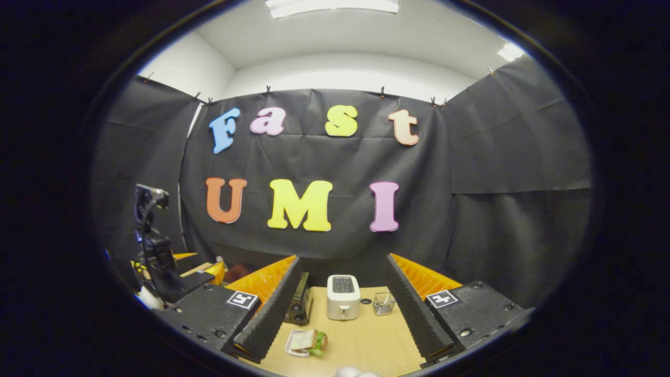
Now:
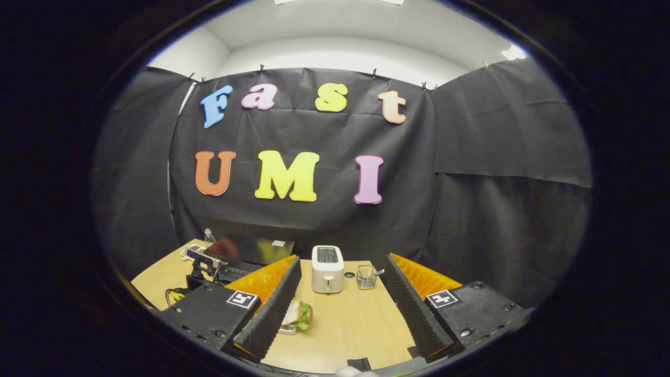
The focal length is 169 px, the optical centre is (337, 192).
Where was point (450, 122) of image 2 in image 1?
[463, 138]
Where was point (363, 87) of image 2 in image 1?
[372, 108]
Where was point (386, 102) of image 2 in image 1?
[397, 123]
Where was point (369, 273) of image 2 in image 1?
[387, 299]
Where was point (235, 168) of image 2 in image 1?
[246, 196]
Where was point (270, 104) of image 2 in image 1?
[280, 130]
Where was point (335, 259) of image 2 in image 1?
[351, 288]
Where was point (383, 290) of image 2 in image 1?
[400, 318]
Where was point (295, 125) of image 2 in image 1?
[306, 152]
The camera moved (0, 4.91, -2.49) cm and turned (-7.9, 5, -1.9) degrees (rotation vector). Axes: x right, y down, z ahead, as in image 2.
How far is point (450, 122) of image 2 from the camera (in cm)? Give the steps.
Same point in image 1: (463, 138)
Lens distortion: too large to triangulate
Depth by eye ≈ 75.9 cm
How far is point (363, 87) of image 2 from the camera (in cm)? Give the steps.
Same point in image 1: (372, 108)
Lens distortion: too large to triangulate
Depth by eye ≈ 88.6 cm
